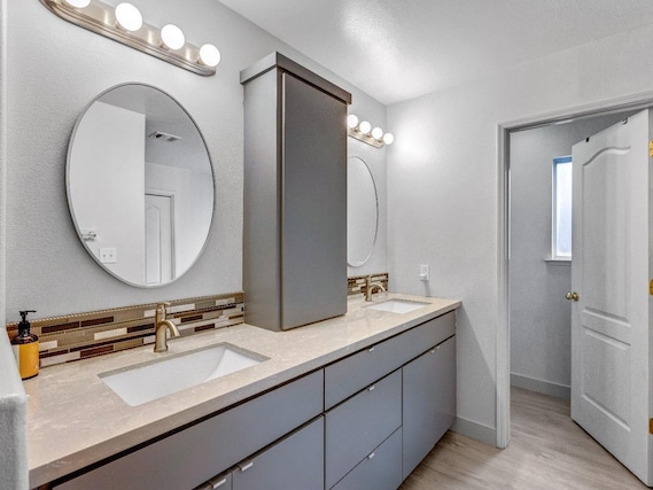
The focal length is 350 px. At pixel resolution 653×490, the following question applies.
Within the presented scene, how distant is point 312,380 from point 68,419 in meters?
0.71

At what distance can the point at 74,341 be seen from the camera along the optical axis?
124cm

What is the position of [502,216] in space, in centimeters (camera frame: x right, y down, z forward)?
(117, -19, 231)

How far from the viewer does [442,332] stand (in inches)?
88.6

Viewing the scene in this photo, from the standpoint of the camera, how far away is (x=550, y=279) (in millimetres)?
3009

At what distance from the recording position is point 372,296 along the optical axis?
263 centimetres

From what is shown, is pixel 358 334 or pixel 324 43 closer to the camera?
pixel 358 334

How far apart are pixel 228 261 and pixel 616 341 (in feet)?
7.77

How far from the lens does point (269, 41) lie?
1937mm

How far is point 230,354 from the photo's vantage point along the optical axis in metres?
1.45

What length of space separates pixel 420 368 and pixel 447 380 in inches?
18.8

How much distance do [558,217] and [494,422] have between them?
6.06 ft

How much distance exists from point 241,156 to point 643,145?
2.21 meters

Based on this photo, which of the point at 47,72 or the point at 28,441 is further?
the point at 47,72

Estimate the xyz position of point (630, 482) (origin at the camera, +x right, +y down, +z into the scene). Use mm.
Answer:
(1688, 1318, 1905)

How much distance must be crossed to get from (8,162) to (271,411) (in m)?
1.15

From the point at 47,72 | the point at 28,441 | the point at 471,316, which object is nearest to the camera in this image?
the point at 28,441

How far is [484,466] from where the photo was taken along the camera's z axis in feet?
6.76

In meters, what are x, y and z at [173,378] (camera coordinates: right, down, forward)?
(-0.57, 0.50, 1.31)

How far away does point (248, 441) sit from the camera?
1.03 meters

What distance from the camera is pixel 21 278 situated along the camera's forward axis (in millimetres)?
1153

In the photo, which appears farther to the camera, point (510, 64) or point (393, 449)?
point (510, 64)

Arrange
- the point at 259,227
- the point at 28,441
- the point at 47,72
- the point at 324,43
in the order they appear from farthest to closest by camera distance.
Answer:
the point at 324,43 → the point at 259,227 → the point at 47,72 → the point at 28,441
